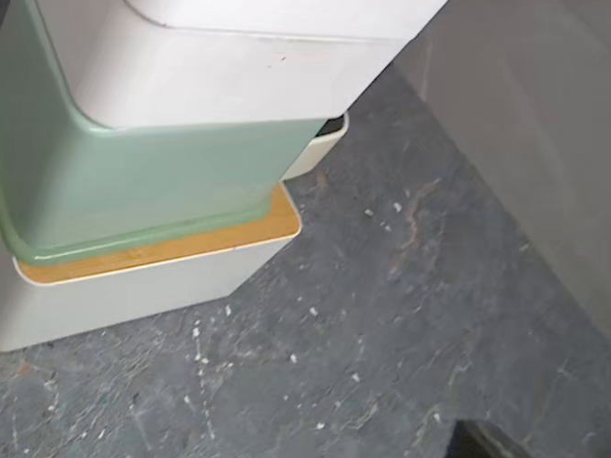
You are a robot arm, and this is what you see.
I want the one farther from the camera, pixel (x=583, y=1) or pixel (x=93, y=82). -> pixel (x=583, y=1)
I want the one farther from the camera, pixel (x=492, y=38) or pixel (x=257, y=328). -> pixel (x=492, y=38)
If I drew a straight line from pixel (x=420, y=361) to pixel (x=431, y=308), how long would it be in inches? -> roughly 2.4 in
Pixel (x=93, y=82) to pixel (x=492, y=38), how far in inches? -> roughly 28.4 in
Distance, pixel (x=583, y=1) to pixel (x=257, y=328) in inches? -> roughly 21.9 in
